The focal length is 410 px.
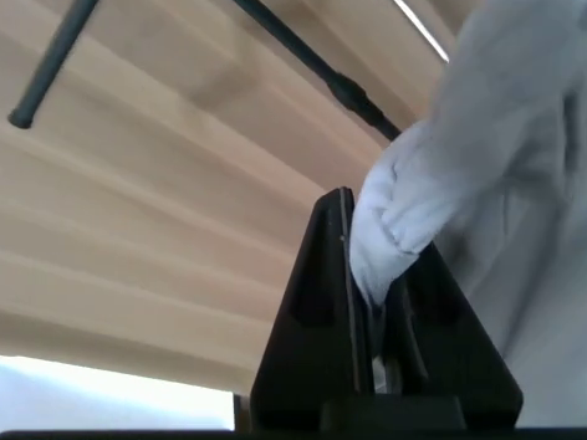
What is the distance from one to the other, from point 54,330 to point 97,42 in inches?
32.23

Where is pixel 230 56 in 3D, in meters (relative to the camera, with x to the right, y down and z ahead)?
(-0.098, -0.261, 0.654)

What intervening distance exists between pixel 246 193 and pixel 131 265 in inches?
13.16

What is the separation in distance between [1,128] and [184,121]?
0.283m

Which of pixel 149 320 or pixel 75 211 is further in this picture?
pixel 149 320

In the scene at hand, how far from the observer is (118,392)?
1.361 m

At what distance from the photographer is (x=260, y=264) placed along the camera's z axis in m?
1.043

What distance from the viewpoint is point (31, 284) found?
3.180 ft

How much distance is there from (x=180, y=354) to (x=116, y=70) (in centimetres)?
93.0

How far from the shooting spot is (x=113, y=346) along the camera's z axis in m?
1.216

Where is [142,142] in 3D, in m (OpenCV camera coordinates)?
(-0.264, -0.138, 0.741)

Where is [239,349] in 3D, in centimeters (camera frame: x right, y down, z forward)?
(-17.3, 42.4, 134.3)

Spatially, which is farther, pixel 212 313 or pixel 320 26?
pixel 212 313

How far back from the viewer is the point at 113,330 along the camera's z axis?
1.150 m

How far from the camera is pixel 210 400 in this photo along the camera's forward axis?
1532 millimetres

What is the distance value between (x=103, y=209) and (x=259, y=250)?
0.349 metres

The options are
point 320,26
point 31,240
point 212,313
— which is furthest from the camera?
point 212,313

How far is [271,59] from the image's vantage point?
0.669 meters

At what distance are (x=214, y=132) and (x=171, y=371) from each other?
94.5 cm

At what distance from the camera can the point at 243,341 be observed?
130.3cm

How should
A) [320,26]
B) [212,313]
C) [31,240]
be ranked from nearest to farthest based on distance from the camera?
[320,26] < [31,240] < [212,313]

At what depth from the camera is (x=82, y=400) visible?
1293 mm
